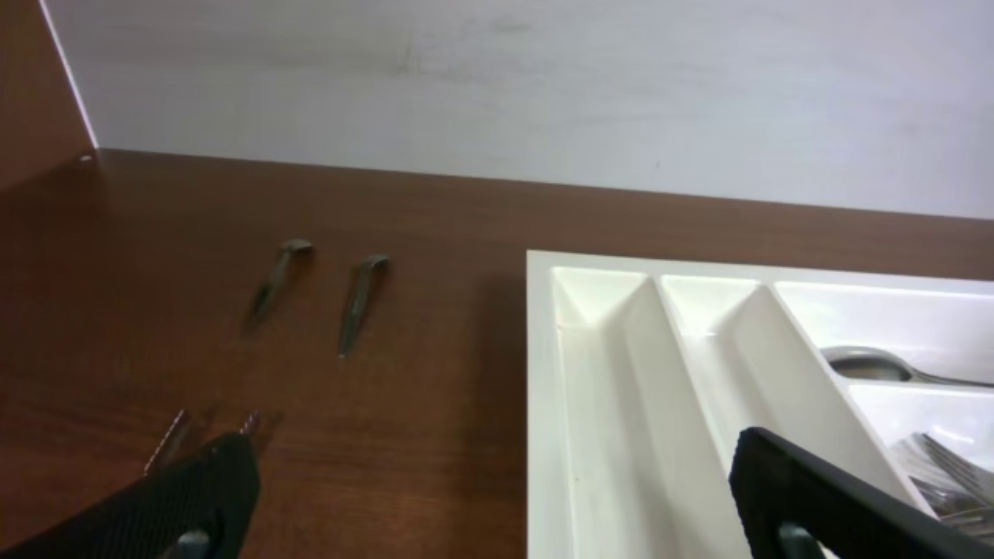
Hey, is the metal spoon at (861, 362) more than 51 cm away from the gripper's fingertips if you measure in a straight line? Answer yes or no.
no
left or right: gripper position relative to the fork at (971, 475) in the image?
left
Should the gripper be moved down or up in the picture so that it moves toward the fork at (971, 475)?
down
